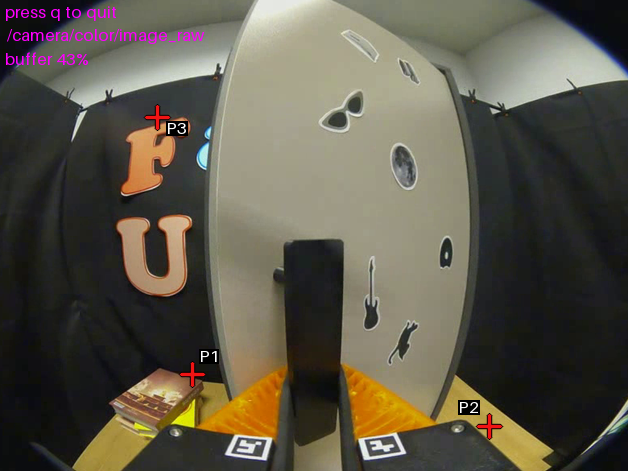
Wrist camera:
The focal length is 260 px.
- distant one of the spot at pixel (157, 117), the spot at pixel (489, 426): The spot at pixel (157, 117).
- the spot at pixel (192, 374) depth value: 702 millimetres.
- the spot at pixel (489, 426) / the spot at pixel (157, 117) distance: 1507 millimetres.
